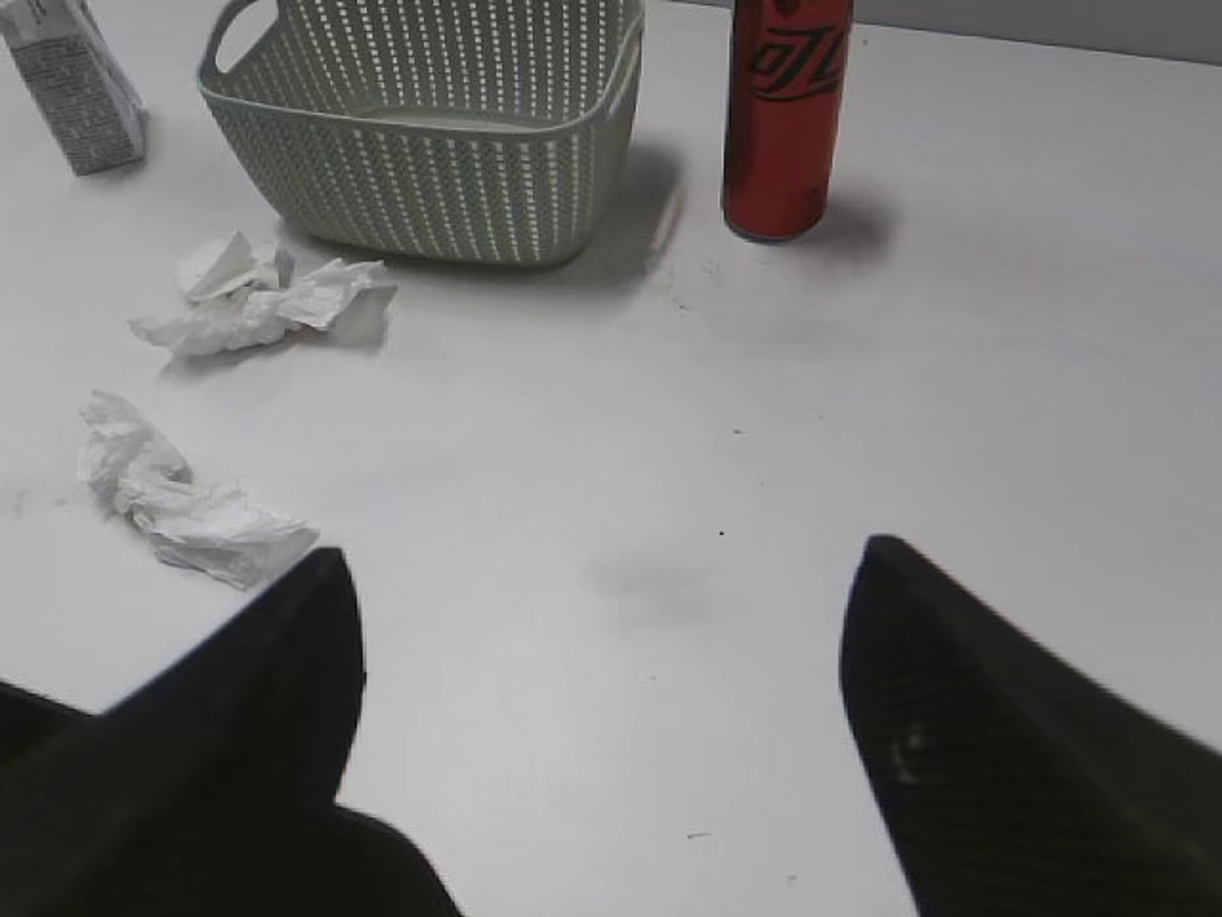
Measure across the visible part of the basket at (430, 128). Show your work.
Real size ≈ 18.7 cm
Edges: (224, 132), (629, 132)
Size in pixels = 629 − 224 = 405 px
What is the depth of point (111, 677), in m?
0.35
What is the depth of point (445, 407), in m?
0.43
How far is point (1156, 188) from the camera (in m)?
0.49
